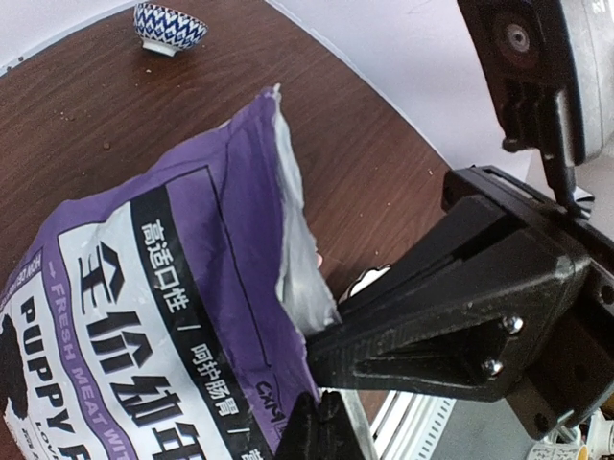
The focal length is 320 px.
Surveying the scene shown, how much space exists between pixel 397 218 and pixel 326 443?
1.466ft

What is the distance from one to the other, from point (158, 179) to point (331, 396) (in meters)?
0.101

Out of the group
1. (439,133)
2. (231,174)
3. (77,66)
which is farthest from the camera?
(439,133)

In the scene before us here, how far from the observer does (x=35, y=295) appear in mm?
112

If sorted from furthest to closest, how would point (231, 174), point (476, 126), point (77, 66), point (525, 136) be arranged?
point (476, 126)
point (77, 66)
point (231, 174)
point (525, 136)

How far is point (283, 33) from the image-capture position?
0.523m

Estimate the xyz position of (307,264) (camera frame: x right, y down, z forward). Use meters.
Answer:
(-0.002, 0.007, 0.092)

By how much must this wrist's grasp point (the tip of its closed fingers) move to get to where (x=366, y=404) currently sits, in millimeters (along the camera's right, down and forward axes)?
(64, 153, 273)

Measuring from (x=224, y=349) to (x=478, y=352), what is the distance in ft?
0.300

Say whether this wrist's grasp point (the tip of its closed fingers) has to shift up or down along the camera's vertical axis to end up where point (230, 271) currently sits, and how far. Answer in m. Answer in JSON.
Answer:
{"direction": "up", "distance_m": 0.042}

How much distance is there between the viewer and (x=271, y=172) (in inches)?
4.20

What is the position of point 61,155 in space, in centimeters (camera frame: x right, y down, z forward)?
(-29.8, -10.0, 29.0)

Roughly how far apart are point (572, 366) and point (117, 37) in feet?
1.965

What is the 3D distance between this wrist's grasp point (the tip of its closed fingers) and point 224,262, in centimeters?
6.0

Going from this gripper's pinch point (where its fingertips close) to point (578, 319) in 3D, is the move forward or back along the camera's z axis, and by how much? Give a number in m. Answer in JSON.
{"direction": "back", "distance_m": 0.020}

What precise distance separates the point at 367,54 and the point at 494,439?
2.579ft

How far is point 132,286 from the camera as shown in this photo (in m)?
0.111

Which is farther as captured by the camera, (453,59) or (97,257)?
(453,59)

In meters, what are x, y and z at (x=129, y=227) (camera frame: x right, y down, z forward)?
(-0.073, -0.005, 0.113)

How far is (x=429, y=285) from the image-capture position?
0.084m

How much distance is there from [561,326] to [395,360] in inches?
2.19

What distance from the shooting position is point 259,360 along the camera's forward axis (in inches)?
4.42

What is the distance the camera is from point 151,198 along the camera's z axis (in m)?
0.115

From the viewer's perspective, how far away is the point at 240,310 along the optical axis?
113 mm

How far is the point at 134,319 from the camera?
0.110 m

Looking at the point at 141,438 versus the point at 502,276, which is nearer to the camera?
the point at 502,276

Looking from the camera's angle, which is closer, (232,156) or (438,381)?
(438,381)
